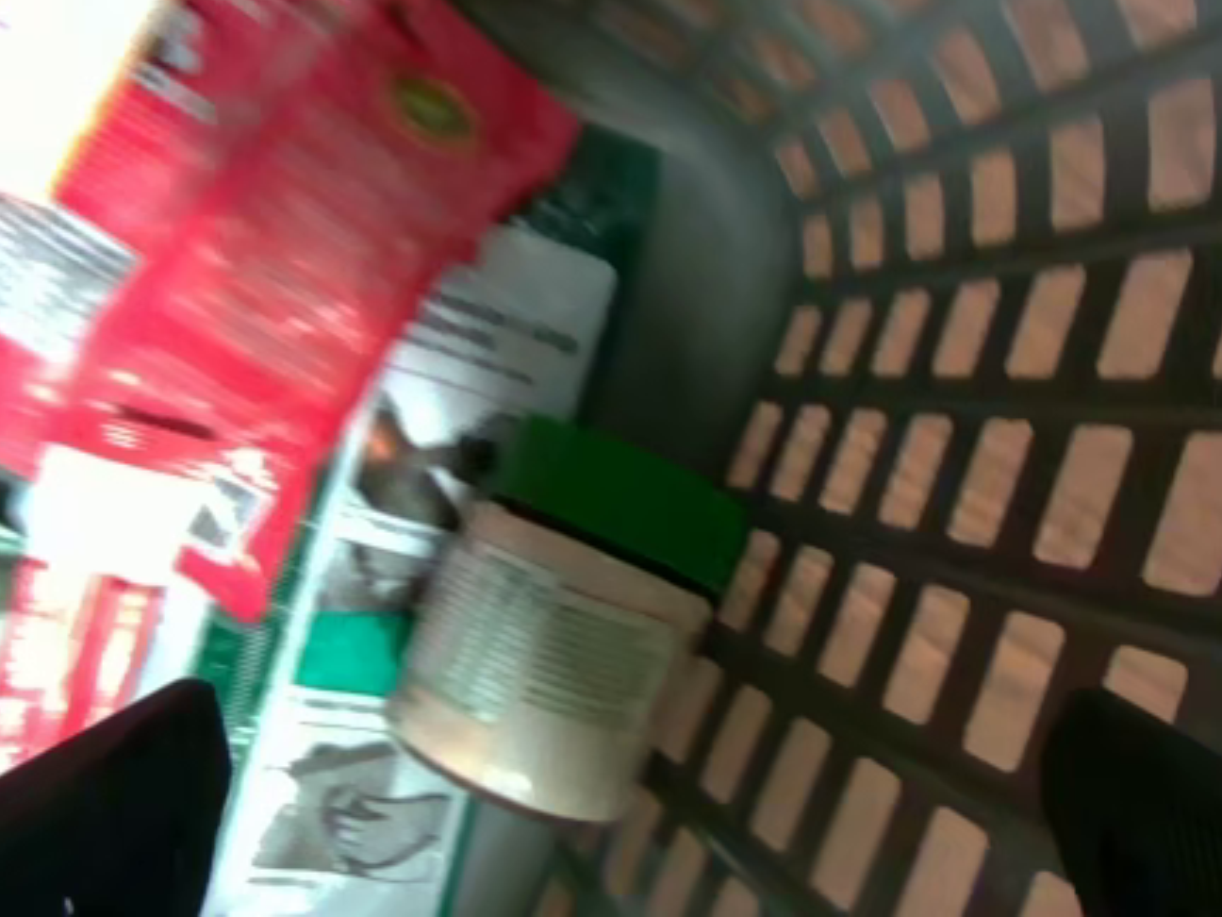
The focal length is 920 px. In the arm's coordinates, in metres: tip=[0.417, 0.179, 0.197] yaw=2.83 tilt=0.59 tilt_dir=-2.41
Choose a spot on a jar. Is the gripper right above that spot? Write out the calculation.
Jar: pixel (586, 567)
Going straight down, the gripper lands at: (450, 570)
Offset right in the image ≈ 0.028 m
Offset up in the image ≈ 0.003 m
Image right, in the arm's axes = (cos(yaw), sin(yaw)) = (cos(2.83), sin(2.83)) = (-0.952, 0.307)
Image up, in the arm's axes = (-sin(yaw), cos(yaw)) = (-0.307, -0.952)
Move = offset right × image right + offset up × image up = 0.028 × (-0.952, 0.307) + 0.003 × (-0.307, -0.952) = (-0.028, 0.006) m
Goal = tip + move = (0.417, 0.179) + (-0.028, 0.006) = (0.389, 0.185) m
Distance to move = √((-0.028)² + 0.006²) = 0.029 m
Lined up (within 0.02 m)? 0.029 ≥ 0.02, so no
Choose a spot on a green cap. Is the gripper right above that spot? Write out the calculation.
Green cap: pixel (595, 482)
Going straight down, the gripper lands at: (450, 570)
Offset right in the image ≈ 0.032 m
Offset up in the image ≈ 0.022 m
Image right, in the arm's axes = (cos(yaw), sin(yaw)) = (cos(2.83), sin(2.83)) = (-0.952, 0.307)
Image up, in the arm's axes = (-sin(yaw), cos(yaw)) = (-0.307, -0.952)
Move = offset right × image right + offset up × image up = 0.032 × (-0.952, 0.307) + 0.022 × (-0.307, -0.952) = (-0.037, -0.011) m
Goal = tip + move = (0.417, 0.179) + (-0.037, -0.011) = (0.380, 0.168) m
Distance to move = √((-0.037)² + (-0.011)²) = 0.039 m
Lined up (within 0.02 m)? 0.039 ≥ 0.02, so no
